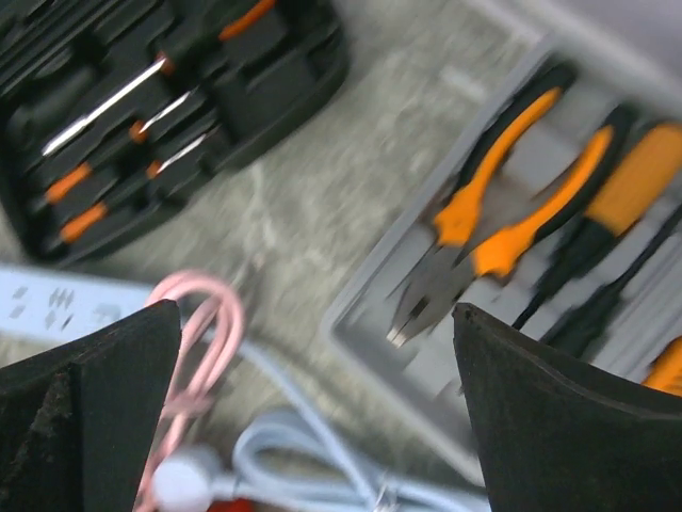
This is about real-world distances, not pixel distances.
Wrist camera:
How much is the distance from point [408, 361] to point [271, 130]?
about 149 mm

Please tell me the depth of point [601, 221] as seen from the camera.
about 220 mm

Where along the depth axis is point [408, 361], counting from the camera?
about 250 mm

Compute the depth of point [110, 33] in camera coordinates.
about 297 mm

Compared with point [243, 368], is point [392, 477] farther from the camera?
no

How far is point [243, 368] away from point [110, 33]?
about 234 mm

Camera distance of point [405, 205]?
about 266 mm

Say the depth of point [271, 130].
about 263 mm

